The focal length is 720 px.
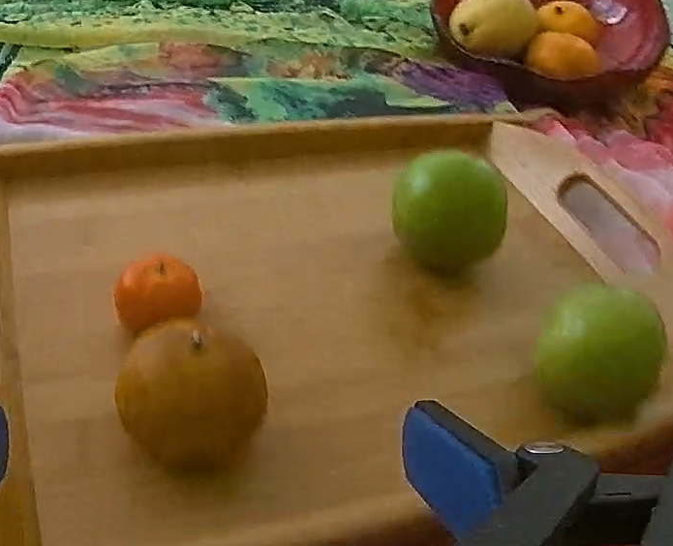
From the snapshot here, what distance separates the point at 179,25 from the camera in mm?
536

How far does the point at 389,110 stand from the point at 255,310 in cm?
23.3

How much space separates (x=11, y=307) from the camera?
283mm

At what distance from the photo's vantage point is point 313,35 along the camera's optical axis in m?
0.585

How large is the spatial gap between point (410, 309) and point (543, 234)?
0.114 m

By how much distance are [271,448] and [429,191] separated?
0.145m

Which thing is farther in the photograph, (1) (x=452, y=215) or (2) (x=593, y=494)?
(1) (x=452, y=215)

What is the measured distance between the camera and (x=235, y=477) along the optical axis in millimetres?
246

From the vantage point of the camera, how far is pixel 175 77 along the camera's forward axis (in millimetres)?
465

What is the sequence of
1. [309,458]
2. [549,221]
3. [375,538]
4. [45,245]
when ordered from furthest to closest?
[549,221], [45,245], [309,458], [375,538]

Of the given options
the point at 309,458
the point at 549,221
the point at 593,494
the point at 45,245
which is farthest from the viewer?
the point at 549,221

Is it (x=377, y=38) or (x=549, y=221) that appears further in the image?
(x=377, y=38)

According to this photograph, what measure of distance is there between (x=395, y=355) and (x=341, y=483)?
0.070 metres

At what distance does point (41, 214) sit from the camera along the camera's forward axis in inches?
13.23

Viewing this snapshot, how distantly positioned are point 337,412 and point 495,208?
5.00 inches

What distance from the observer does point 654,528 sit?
0.079m

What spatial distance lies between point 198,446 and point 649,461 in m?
0.191

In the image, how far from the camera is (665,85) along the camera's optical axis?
0.570 m

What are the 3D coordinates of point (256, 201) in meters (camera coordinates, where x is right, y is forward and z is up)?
(-0.042, 0.374, 0.037)

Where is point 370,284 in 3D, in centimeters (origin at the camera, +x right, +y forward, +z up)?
(1.6, 33.9, -0.5)

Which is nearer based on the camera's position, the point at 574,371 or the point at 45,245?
the point at 574,371

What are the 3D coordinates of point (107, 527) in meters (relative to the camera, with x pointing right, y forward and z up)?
(-0.073, 0.219, -0.085)

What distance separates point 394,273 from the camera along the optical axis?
0.348 meters
